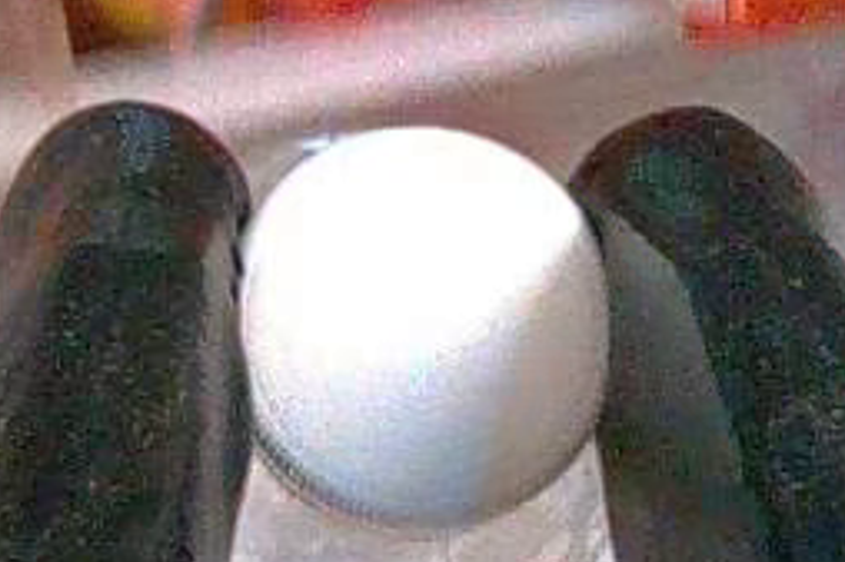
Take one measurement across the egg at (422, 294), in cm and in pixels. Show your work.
True size ≈ 2.6 cm
Endpoints: (422, 128), (422, 523)
Size in pixels = 523 − 128 = 395 px
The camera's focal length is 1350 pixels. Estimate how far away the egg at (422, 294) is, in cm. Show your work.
Depth = focal length × true size ÷ size in pixels = 1350 × 2.6 ÷ 395 = 8.9 cm
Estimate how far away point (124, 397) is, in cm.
6.7
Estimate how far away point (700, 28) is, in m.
0.434
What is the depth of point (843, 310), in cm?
7.3
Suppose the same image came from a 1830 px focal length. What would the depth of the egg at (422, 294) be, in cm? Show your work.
Depth = focal length × true size ÷ size in pixels = 1830 × 2.6 ÷ 395 = 12.0 cm
